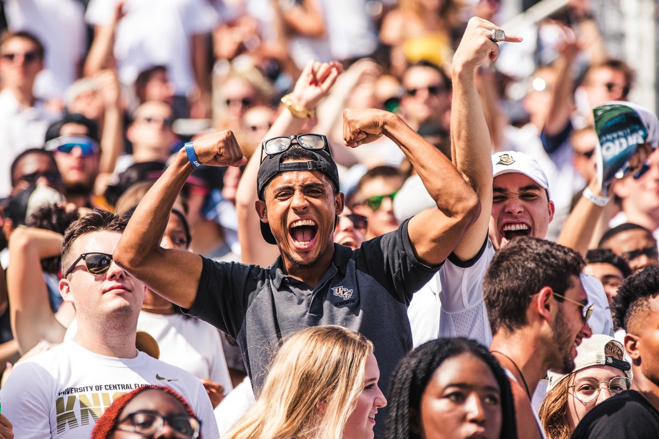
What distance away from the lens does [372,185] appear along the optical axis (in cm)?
1227

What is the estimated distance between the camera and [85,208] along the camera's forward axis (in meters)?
12.4

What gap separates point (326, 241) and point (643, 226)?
19.4ft

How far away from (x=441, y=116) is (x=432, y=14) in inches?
164

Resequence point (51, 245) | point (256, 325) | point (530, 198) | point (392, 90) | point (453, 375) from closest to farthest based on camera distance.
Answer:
point (453, 375), point (256, 325), point (530, 198), point (51, 245), point (392, 90)

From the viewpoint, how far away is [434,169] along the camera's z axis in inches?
277

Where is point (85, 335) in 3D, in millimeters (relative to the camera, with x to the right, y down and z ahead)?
(-1047, 496, 7969)

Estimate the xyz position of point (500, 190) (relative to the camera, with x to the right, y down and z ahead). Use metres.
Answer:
(0.81, -0.14, 8.77)

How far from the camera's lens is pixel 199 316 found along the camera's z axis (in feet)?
24.2

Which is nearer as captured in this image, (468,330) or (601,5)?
(468,330)

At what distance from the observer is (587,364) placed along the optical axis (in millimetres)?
8234

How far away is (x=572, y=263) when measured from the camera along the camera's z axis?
21.7 ft

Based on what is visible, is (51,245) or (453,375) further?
(51,245)

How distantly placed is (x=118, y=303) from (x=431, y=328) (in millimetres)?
1474

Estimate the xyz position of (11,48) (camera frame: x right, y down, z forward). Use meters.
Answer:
(-2.80, -1.51, 16.34)

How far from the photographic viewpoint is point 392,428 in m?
5.37

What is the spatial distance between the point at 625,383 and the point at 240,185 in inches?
89.1

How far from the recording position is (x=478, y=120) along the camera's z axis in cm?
733

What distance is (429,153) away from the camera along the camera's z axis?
7.11 meters

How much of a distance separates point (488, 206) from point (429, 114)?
301 inches

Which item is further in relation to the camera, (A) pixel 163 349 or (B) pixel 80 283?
(A) pixel 163 349

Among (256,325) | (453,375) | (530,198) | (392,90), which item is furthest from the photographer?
(392,90)

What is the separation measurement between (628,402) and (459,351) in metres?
1.07
